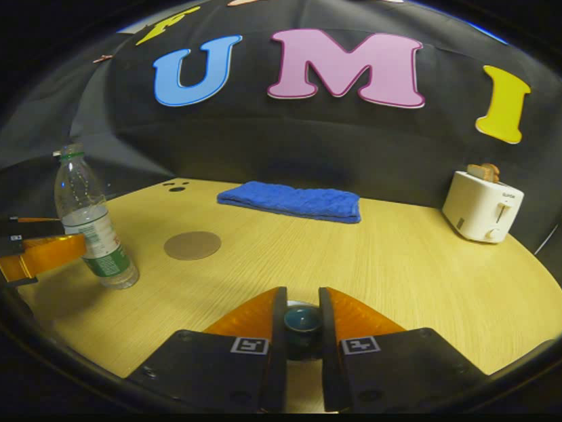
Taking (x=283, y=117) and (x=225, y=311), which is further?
(x=283, y=117)

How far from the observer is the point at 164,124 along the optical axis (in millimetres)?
693

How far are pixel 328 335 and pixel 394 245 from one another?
36.3 cm

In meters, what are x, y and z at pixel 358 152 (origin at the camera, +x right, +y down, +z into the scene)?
(0.212, -0.187, 0.556)

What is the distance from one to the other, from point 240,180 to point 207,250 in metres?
0.43

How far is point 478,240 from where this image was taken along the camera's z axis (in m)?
0.35

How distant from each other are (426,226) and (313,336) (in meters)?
0.50

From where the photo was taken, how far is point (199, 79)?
1.794 feet

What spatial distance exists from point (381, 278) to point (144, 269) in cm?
37.8

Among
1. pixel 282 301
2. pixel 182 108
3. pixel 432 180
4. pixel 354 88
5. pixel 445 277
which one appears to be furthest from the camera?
pixel 182 108

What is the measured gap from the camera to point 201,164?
0.76 meters

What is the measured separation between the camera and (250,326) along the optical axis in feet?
0.29

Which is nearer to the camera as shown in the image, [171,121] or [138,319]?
[138,319]

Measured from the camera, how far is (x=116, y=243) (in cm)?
22.3

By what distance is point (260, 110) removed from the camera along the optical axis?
56.8cm

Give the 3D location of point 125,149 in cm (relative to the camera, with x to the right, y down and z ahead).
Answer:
(-75.6, -32.8, 80.5)

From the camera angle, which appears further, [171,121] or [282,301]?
[171,121]

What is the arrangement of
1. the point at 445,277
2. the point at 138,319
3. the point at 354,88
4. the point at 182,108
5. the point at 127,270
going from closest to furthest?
the point at 138,319 → the point at 127,270 → the point at 445,277 → the point at 354,88 → the point at 182,108

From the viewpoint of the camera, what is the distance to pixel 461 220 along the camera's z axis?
16.10 inches

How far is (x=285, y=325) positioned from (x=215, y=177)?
74.5 centimetres

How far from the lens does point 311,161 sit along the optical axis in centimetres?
62.0

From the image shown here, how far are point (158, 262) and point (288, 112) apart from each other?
1.701ft

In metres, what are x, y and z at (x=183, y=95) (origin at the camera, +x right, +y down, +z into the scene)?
(-0.346, -0.445, 0.593)
